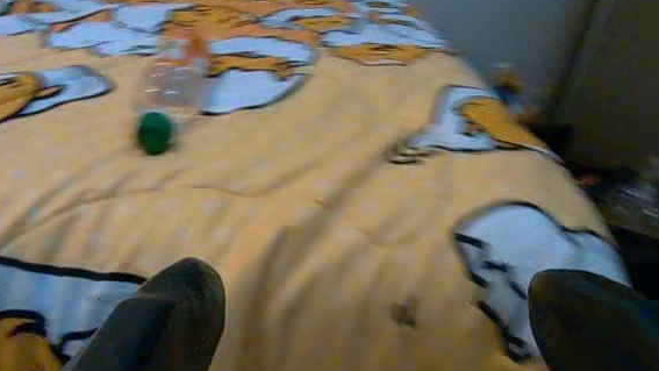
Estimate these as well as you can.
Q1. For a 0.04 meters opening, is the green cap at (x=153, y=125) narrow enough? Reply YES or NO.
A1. YES

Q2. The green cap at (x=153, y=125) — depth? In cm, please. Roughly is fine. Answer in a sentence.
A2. The distance from the camera to the green cap at (x=153, y=125) is 34 centimeters.

